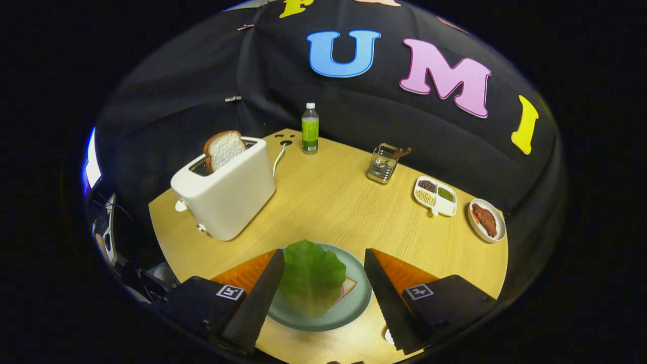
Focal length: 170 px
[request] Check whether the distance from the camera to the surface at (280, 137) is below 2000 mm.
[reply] Yes
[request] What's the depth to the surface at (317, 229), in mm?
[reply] Around 347 mm
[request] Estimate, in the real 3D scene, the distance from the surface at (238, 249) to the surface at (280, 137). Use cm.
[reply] Around 61.3 cm
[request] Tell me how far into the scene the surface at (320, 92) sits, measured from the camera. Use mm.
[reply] Around 609 mm
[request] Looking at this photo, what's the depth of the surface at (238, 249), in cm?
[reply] Around 28.2 cm
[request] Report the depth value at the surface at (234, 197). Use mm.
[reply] Around 272 mm
